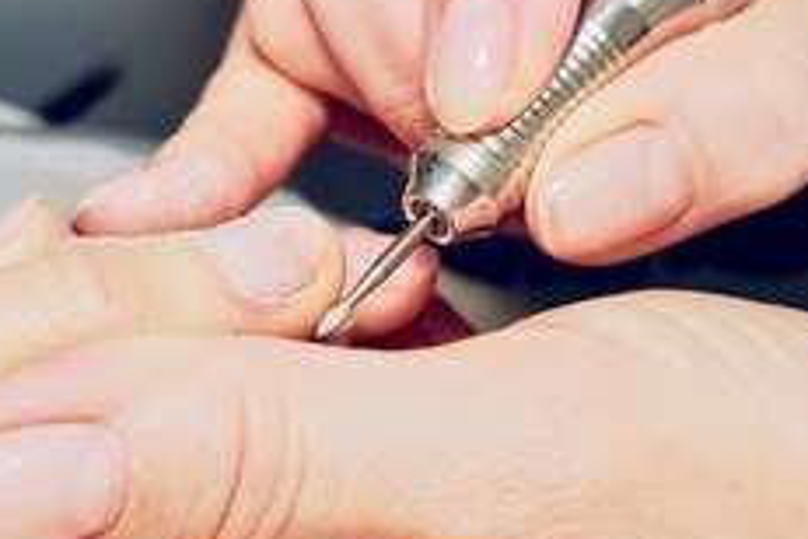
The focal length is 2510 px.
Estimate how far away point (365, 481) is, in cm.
22.2
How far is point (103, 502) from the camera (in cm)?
21.5
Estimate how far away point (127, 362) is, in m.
0.222
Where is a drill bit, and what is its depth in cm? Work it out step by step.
Position in the image: (379, 274)
Opposite edges: (320, 341), (435, 215)
Span in pixels = sqrt((435 - 320)^2 + (341 - 215)^2) = 171 px
Physical span: about 1.7 cm
Distance from the camera = focal length * physical span / span in pixels = 2510 * 1.7 / 171 = 25.0 cm
